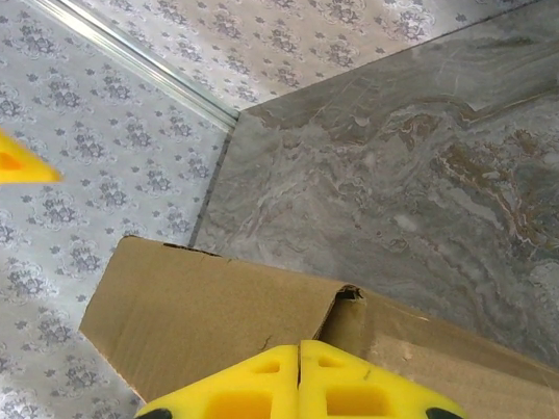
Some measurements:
farther one between the surface at (411, 173) and the surface at (195, 183)	The surface at (195, 183).
the surface at (517, 154) depth	37.1 cm.
depth reading for the surface at (50, 126)	64.0 cm.
